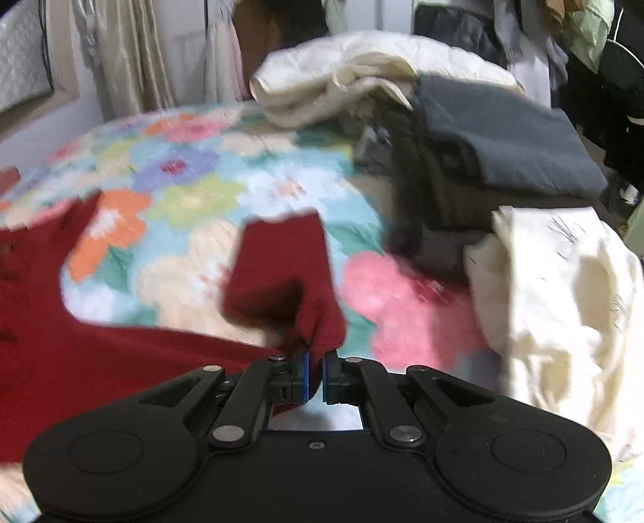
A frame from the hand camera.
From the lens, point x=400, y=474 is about 4.6 centimetres away.
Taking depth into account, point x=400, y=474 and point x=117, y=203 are 45.0 centimetres apart.
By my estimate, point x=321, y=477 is 4.6 centimetres from the camera.
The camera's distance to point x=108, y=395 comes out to 15.4 centimetres.
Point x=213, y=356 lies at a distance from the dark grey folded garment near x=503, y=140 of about 31.7 centimetres.
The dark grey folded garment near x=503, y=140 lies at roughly 23.4 centimetres from the camera.
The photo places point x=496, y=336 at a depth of 18.4 centimetres.
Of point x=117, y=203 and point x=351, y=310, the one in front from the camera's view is point x=351, y=310.
